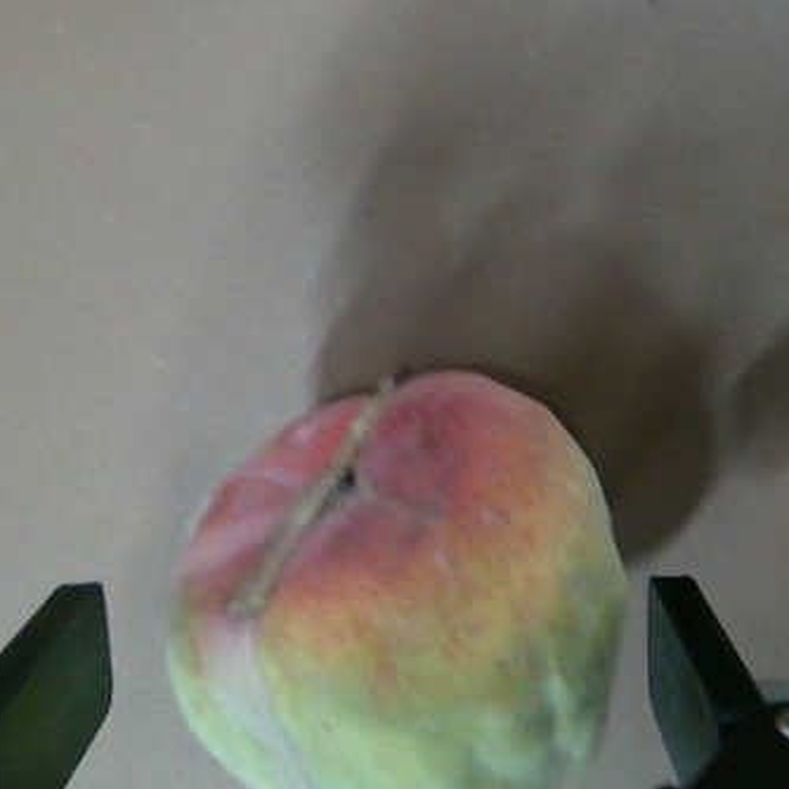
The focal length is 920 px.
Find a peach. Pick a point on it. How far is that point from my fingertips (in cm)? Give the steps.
Where the fingertips would meet: pixel (380, 596), depth ≈ 16.4 cm
Peach: pixel (405, 589), depth ≈ 12.4 cm
Forward = object depth - fingertip depth = 12.4 - 16.4 = -4.0 cm
Right of the fingertips ≈ 0.6 cm
Down from the fingertips ≈ -1.5 cm
Distance = √(forward² + right² + down²) = √((-4.0)² + 0.6² + (-1.5)²) = 4.3 cm
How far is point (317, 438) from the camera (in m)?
0.156
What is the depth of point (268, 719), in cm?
12.6
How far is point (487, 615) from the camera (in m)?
0.124
